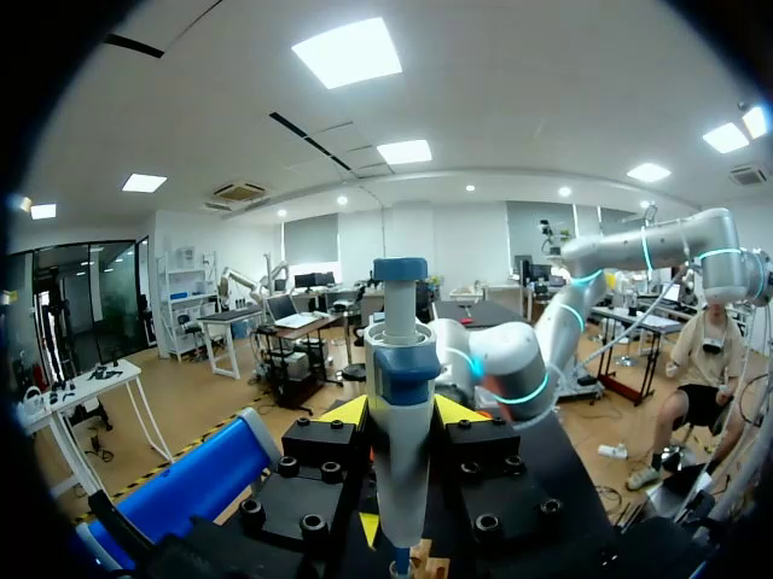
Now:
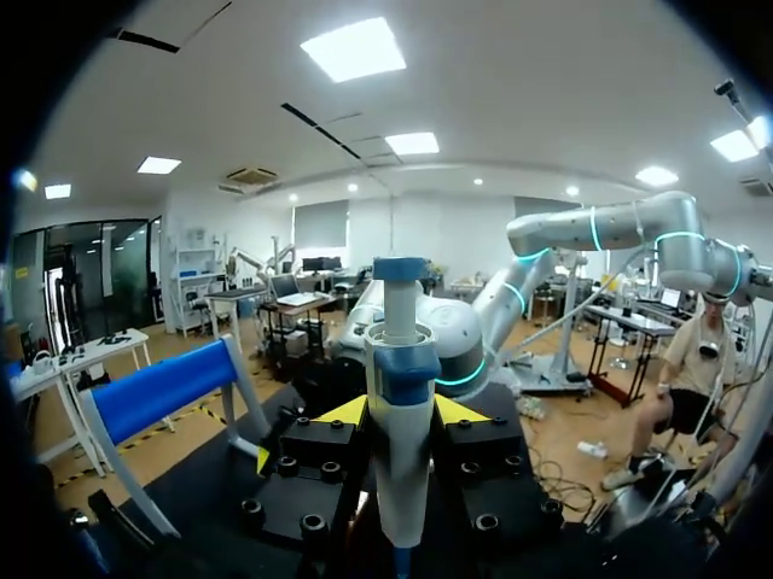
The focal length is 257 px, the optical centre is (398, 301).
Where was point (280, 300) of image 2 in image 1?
[278, 323]
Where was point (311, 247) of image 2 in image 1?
[302, 263]
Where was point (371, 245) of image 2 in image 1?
[363, 259]
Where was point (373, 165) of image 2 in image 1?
[364, 176]
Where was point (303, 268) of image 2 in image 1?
[296, 285]
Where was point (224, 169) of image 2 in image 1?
[210, 185]
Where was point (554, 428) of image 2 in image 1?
[573, 434]
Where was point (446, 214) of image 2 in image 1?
[438, 222]
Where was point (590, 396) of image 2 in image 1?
[602, 397]
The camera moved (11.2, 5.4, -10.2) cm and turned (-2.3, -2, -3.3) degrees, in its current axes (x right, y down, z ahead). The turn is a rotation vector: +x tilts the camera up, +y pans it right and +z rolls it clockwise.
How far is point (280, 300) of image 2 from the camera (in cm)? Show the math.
Match in image 1: (278, 323)
Lens distortion: too large to triangulate
Depth by eye ≈ 217.6 cm
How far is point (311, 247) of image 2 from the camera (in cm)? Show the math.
Match in image 1: (302, 263)
Lens distortion: small
Corrected for the turn = (302, 263) rotated by (2.3, 2, 3.3) degrees = (314, 248)
Parallax in x = 314 - 311 = 3 px, too small to triangulate
Depth by eye ≈ 610.9 cm
